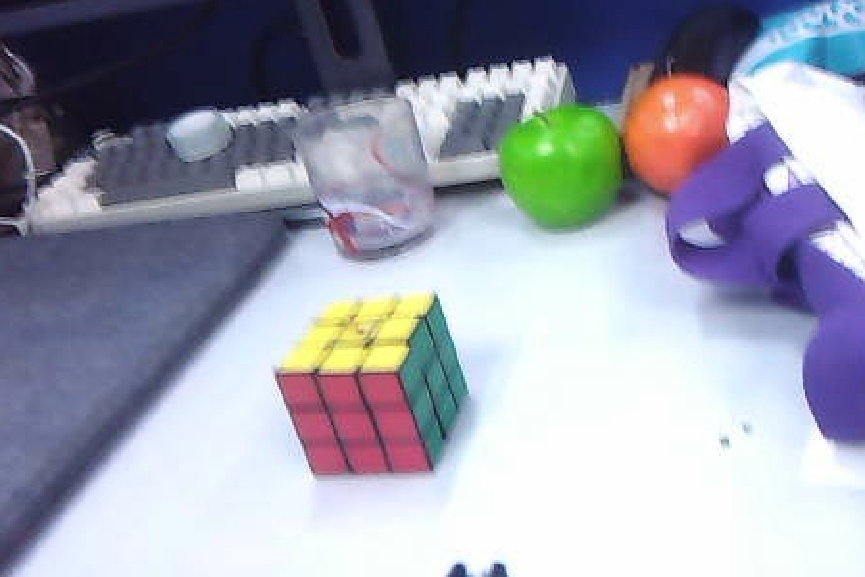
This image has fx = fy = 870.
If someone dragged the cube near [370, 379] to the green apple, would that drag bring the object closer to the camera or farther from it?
Farther.
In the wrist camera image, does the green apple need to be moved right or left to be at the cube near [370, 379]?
Left.
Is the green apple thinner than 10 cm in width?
Yes.
